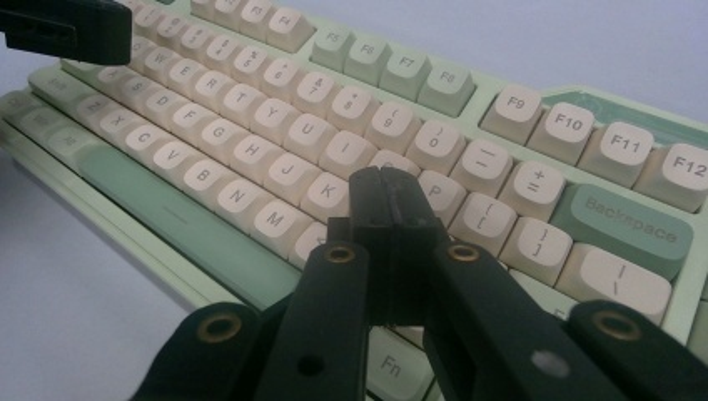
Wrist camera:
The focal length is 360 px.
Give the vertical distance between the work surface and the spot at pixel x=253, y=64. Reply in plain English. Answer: Its height is 3.4 cm.
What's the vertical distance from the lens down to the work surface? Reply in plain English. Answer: It's 14.2 cm up.
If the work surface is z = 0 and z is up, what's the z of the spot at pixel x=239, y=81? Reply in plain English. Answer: Its height is 2.8 cm.
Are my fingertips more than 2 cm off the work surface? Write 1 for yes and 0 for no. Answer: 1
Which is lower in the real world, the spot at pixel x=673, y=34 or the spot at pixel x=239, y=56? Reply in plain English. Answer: The spot at pixel x=673, y=34 is lower.
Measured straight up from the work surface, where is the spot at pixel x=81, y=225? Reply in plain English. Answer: It's 0.0 cm up.
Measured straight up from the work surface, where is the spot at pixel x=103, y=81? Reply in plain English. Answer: It's 3.0 cm up.
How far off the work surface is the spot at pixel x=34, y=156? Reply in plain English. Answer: It's 2.2 cm up.
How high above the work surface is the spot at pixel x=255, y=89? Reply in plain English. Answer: It's 3.1 cm up.
